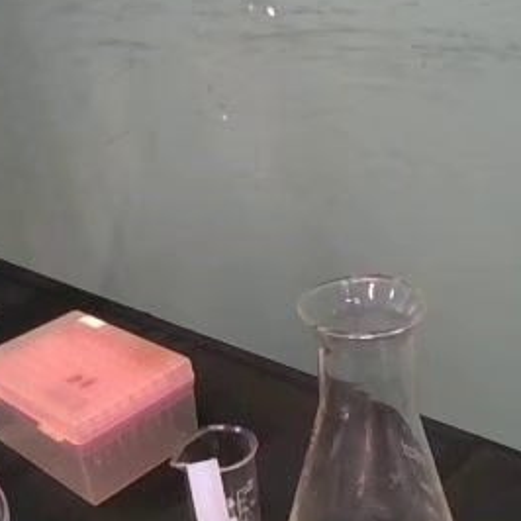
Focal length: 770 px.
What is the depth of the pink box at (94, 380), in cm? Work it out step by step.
True size ≈ 9.3 cm
Opposite edges: (36, 463), (127, 333)
Size in pixels = √((127 − 36)² + (463 − 333)²) = 159 px
Distance = focal length × true size / size in pixels = 770 × 9.3 / 159 = 45.0 cm
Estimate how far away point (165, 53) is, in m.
0.89
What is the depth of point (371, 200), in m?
0.76
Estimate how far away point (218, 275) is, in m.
0.98
